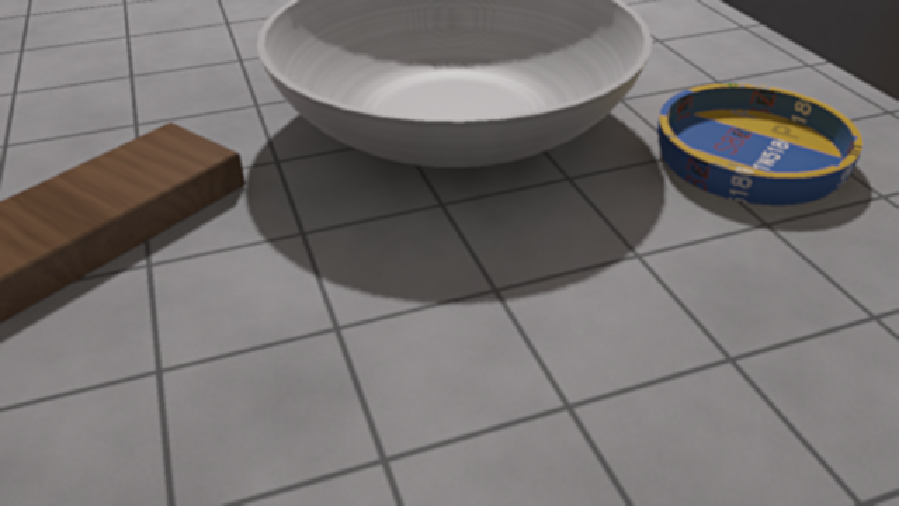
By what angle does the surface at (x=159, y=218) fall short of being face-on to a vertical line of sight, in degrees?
90
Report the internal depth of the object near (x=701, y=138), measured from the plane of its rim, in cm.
1.1
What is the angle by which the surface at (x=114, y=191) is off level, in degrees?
0
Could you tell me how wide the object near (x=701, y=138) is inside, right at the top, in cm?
7.4
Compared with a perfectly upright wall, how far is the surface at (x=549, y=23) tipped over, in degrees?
38
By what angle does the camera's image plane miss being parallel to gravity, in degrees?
38
